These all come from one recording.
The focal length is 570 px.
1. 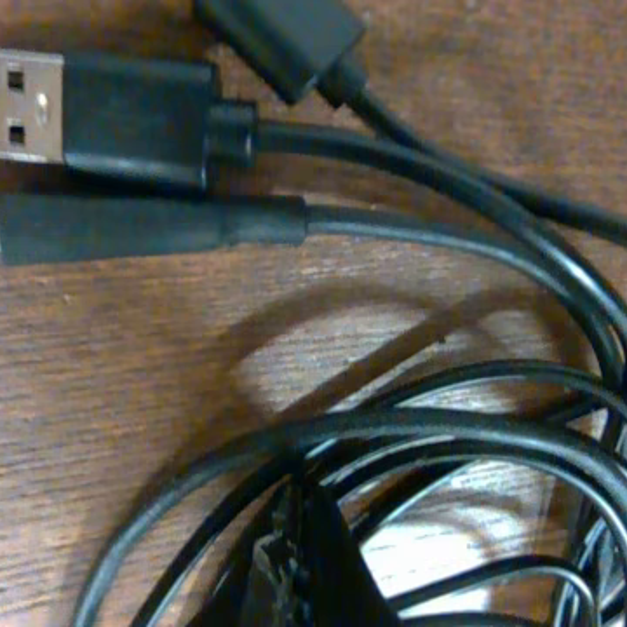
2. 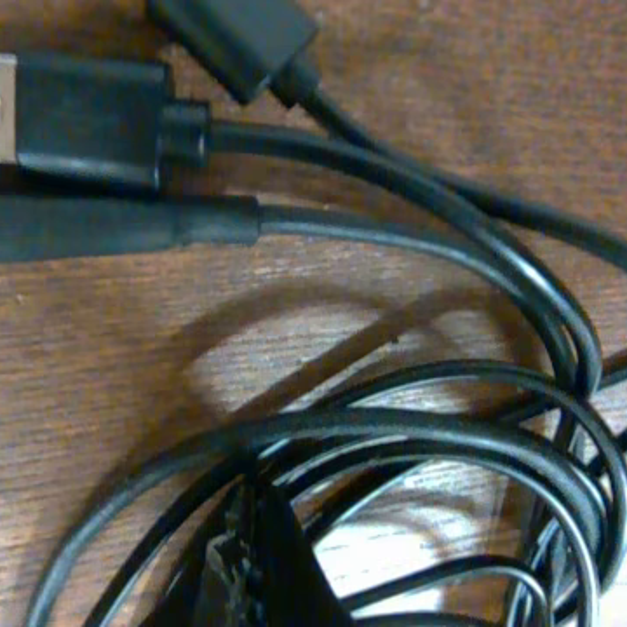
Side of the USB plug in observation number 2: left.
